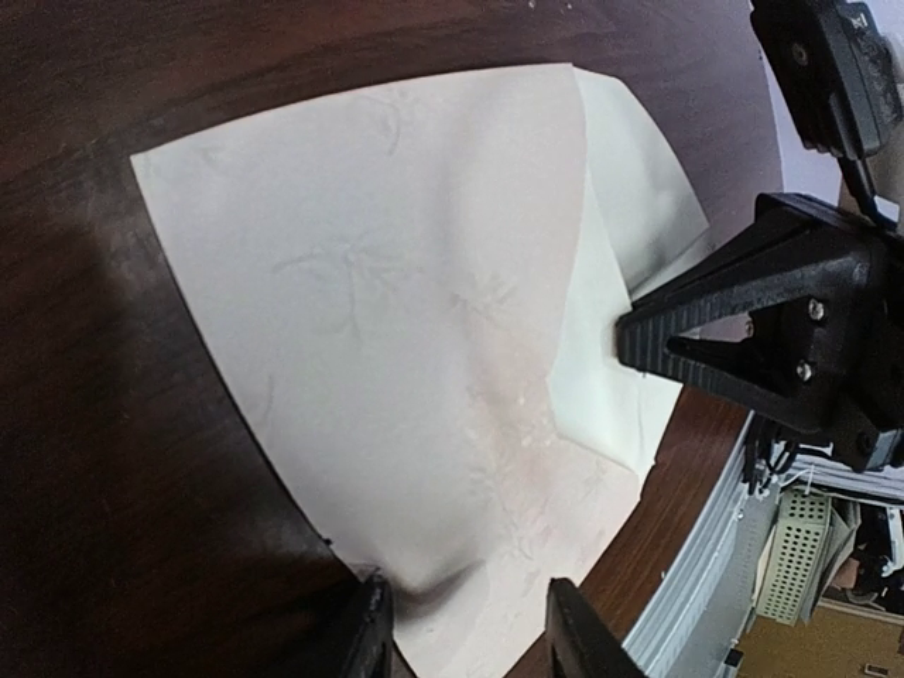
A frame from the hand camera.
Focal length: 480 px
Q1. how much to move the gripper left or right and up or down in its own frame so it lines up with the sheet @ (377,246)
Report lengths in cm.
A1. Left 1.8 centimeters / up 6.9 centimeters.

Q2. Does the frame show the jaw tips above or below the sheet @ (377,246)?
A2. Below.

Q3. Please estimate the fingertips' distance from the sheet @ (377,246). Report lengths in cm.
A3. 7.5 centimeters.

